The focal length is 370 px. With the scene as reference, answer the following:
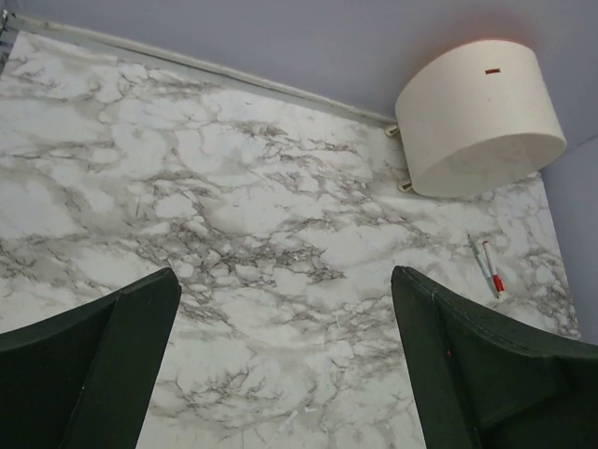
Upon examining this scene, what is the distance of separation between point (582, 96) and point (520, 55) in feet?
0.869

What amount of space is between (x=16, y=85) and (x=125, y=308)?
0.600 metres

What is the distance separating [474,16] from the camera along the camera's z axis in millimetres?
559

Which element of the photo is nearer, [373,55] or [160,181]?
[160,181]

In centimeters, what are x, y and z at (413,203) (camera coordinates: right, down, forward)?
(21.8, -5.1, 72.0)

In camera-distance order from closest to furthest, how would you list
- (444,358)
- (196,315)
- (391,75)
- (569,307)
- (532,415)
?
1. (532,415)
2. (444,358)
3. (196,315)
4. (391,75)
5. (569,307)

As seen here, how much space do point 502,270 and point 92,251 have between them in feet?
2.424

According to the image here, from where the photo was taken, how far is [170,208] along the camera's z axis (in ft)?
1.788

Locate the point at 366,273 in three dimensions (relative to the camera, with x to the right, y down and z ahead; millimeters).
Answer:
(110, 76, 628)

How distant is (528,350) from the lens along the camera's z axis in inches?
2.62

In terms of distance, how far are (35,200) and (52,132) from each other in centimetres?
10.7

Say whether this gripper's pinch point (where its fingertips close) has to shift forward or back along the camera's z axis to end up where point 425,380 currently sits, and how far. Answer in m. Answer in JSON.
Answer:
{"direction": "back", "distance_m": 0.037}

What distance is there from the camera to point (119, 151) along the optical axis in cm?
54.6

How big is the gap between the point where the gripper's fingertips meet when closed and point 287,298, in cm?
42.3

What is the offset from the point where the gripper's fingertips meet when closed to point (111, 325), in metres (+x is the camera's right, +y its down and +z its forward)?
(-0.043, 0.007, -0.053)

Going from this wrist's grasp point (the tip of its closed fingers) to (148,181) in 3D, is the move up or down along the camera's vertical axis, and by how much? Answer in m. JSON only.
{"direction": "up", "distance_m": 0.091}

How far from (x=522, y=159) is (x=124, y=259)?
0.631 meters

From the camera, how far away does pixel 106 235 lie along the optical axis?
1.641 ft

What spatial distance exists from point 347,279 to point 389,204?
18.1 cm

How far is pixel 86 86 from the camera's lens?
1.842 ft

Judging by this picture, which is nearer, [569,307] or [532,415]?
[532,415]

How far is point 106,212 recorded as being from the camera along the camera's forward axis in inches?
20.06

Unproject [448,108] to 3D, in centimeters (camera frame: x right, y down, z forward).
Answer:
(22.7, -18.8, 56.4)

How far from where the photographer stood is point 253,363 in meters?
0.513

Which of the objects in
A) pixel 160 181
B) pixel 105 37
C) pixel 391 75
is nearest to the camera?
pixel 160 181

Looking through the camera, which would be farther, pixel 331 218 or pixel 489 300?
pixel 489 300

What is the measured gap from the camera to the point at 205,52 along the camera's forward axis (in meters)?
0.630
